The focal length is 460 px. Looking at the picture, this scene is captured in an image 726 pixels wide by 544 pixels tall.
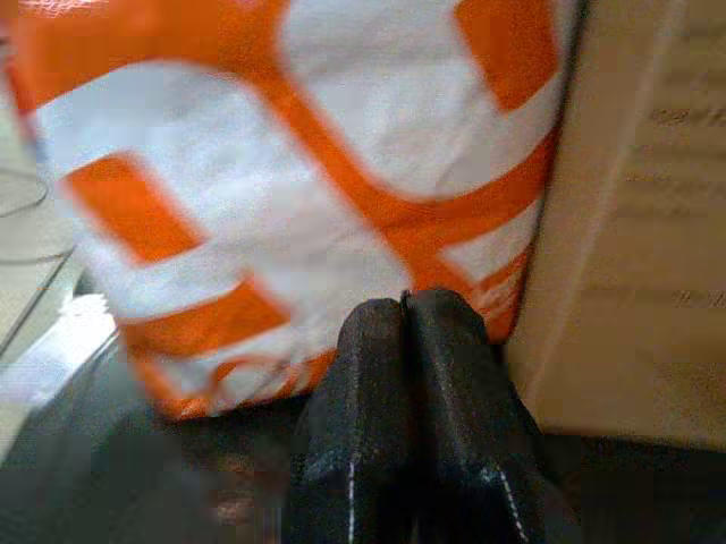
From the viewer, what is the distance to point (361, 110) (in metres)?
0.21

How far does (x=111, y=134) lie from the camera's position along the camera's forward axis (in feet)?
0.67

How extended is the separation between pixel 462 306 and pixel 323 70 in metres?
0.15

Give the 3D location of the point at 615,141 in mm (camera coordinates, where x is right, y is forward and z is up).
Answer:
(99, 180, 49)

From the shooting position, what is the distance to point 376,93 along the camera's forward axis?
20.5 cm

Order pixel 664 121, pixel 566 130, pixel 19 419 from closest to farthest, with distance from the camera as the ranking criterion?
pixel 664 121 < pixel 566 130 < pixel 19 419

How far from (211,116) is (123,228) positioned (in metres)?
0.07

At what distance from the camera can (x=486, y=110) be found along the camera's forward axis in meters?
0.22

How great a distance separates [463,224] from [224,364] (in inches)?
6.42

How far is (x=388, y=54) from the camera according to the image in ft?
0.65

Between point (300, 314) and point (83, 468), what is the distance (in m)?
0.20

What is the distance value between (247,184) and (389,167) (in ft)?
0.23

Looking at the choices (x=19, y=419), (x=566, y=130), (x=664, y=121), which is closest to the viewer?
(x=664, y=121)

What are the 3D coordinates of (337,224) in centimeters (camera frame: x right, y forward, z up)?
(-1.3, 23.5, 2.1)

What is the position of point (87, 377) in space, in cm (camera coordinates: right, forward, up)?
(-22.2, 36.7, -9.0)

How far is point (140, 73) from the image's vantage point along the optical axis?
0.628 ft

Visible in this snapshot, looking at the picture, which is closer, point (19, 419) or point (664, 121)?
point (664, 121)

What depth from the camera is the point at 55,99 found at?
0.648 feet

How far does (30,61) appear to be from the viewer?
0.625ft

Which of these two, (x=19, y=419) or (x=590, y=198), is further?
(x=19, y=419)

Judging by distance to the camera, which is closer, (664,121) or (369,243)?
(664,121)

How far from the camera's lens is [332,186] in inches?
8.80

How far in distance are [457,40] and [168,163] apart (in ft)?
0.46
